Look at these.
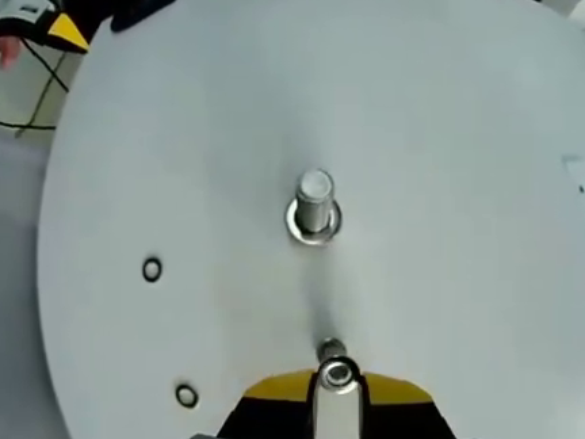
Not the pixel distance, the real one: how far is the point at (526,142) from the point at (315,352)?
0.279 m.
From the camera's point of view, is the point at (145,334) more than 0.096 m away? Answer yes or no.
Yes.
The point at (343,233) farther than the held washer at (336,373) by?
0.082 m.
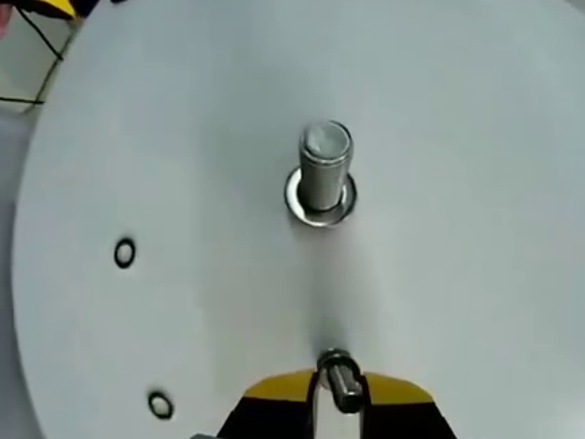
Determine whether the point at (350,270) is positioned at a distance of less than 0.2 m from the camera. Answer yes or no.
Yes.
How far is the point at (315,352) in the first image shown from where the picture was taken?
0.171 m.
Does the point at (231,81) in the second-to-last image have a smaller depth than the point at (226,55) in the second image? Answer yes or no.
No.
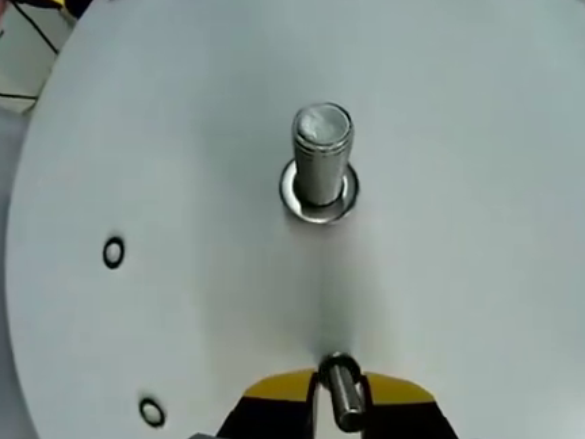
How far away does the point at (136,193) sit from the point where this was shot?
0.157 m.
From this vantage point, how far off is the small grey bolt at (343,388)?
0.092 m.
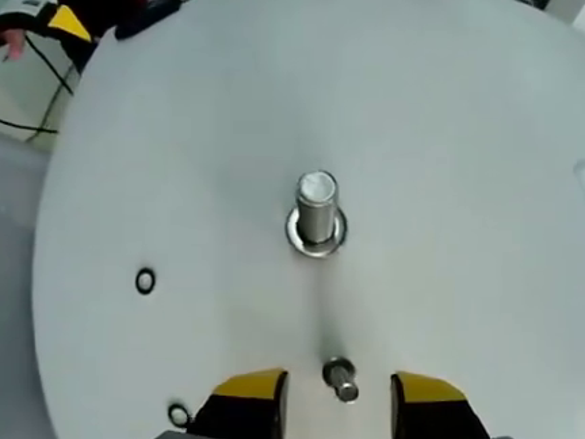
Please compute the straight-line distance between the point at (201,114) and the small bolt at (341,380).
0.228 m.
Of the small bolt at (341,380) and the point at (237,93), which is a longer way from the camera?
The point at (237,93).
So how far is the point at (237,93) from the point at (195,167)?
0.081 m.
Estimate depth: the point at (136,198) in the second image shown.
0.168 m.
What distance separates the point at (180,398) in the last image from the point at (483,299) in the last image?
0.213 m.
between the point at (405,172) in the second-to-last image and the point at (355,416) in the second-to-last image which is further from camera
The point at (405,172) in the second-to-last image.
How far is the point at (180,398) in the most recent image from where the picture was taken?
0.150 m.
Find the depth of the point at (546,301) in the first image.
0.165 m.
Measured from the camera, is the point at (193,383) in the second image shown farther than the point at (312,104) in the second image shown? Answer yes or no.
No.
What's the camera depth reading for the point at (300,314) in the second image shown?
0.142 m.
